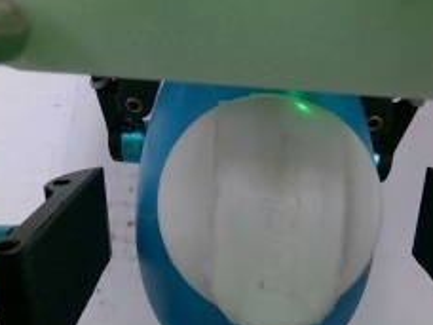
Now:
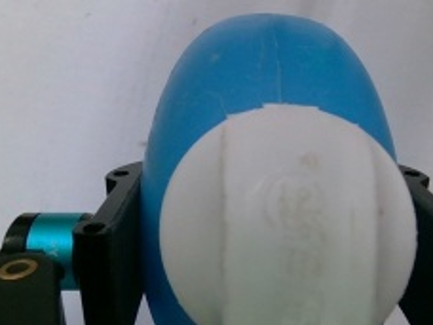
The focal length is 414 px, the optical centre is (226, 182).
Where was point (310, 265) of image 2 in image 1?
moved
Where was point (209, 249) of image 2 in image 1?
moved
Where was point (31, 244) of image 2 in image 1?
on the gripper
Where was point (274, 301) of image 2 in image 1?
moved
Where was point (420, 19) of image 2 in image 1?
hidden
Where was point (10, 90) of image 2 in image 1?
out of view
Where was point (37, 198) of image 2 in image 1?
out of view
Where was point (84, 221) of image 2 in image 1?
on the gripper
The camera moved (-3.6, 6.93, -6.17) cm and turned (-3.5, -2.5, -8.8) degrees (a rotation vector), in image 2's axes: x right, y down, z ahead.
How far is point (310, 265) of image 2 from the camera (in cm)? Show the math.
Match in image 1: it moved, so can't triangulate
Estimated depth ≈ 5.8 cm
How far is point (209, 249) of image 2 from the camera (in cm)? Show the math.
Match in image 1: it moved, so can't triangulate
Estimated depth ≈ 6.5 cm
